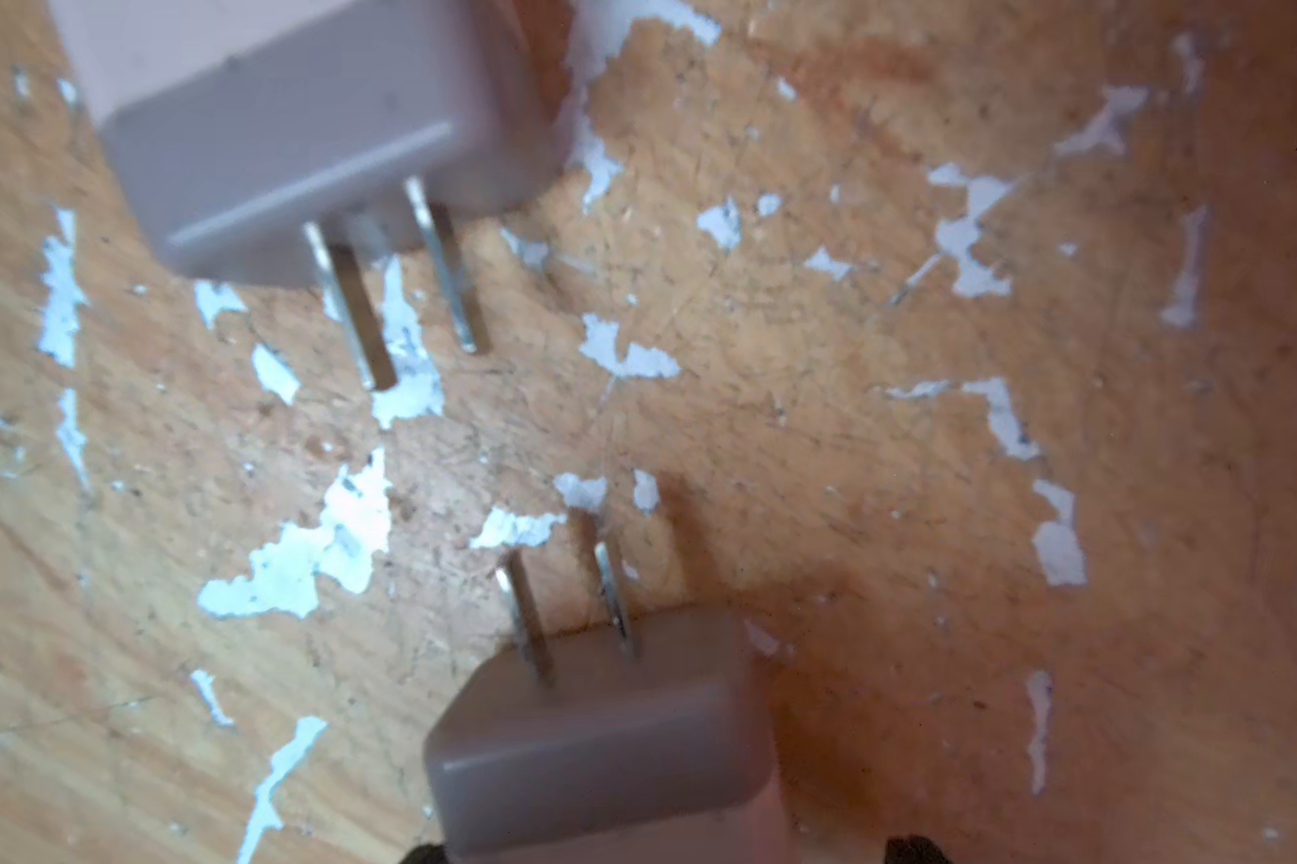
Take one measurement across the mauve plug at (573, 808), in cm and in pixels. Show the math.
Real size ~ 4.1 cm
Edge pixels: (443, 837), (778, 764)
Size in pixels = sqrt((778 - 443)**2 + (837 - 764)**2) = 343 px
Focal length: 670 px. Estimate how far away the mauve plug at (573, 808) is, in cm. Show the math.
Depth = focal length * real size / size in pixels = 670 * 4.1 / 343 = 8.0 cm
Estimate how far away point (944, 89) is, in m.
0.082
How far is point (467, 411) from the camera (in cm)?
9.5
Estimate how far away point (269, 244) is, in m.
0.071
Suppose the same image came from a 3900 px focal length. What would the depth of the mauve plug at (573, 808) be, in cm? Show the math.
Depth = focal length * real size / size in pixels = 3900 * 4.1 / 343 = 46.6 cm
